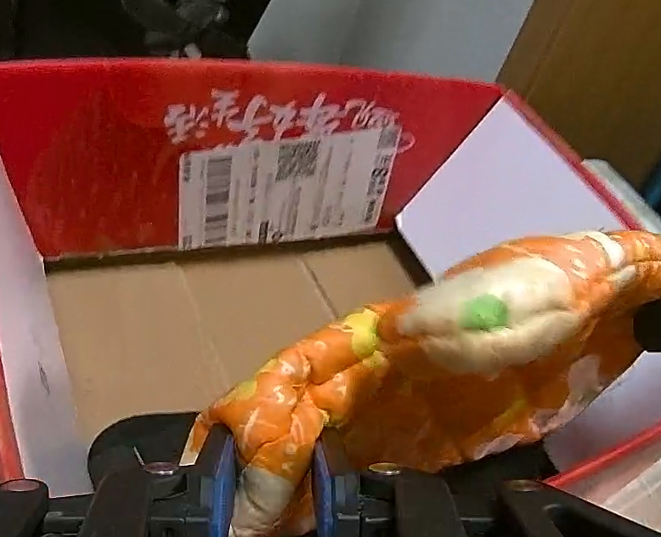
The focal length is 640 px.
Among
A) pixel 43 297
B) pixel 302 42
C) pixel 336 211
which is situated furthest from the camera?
pixel 302 42

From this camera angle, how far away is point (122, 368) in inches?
11.57

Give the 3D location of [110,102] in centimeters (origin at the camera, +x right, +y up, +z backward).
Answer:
(-9.7, 7.5, -26.6)

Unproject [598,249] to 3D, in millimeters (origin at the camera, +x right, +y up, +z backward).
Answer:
(74, 6, -164)

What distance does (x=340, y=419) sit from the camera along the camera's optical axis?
149 mm

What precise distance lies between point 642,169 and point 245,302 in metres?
0.75

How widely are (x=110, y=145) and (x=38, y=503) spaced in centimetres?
22.6

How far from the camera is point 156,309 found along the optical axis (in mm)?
325

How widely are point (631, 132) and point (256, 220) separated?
67.3 cm

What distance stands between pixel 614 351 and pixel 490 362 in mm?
102

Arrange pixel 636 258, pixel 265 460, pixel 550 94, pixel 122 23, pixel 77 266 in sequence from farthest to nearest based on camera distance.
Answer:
1. pixel 122 23
2. pixel 550 94
3. pixel 77 266
4. pixel 636 258
5. pixel 265 460

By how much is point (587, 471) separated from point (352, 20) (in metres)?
1.23

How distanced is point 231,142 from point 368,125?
8.0 centimetres

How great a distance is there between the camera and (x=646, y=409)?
0.27 metres

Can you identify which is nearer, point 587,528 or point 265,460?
point 587,528

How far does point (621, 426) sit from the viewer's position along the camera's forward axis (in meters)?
0.27

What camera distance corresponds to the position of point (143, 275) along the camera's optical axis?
0.34m

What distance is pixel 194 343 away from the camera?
0.32 meters

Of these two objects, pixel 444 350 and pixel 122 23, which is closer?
pixel 444 350

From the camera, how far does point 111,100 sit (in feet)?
0.87

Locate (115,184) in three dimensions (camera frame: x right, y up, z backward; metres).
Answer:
(-0.105, 0.042, -0.298)

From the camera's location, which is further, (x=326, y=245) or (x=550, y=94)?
(x=550, y=94)

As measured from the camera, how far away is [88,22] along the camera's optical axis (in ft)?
2.83
